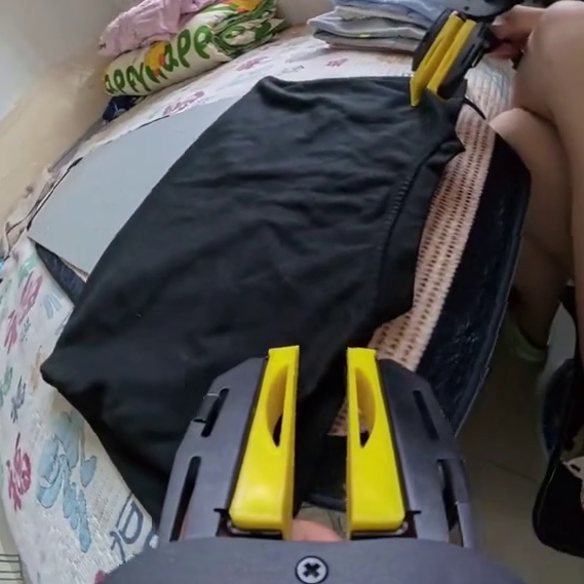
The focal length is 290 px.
Given point (150, 374) and point (290, 137), return the one farther from the camera.
It's point (290, 137).
Quick check: how far is point (108, 351) from point (319, 90)?
roughly 46.6 centimetres
Point (108, 351) further away than point (319, 90)? True or false?
False.
